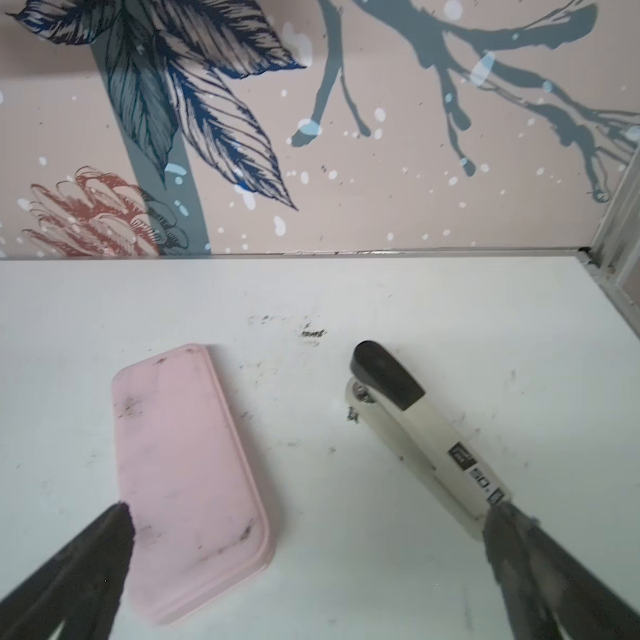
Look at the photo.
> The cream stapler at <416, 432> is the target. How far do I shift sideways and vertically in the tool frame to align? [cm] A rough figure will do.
Right 8 centimetres, down 10 centimetres
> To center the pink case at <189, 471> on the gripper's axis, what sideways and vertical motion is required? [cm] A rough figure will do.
Left 9 centimetres, down 13 centimetres
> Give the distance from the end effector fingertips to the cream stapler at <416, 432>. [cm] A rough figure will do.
~19 centimetres
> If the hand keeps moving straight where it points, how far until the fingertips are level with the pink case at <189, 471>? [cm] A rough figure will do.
~13 centimetres
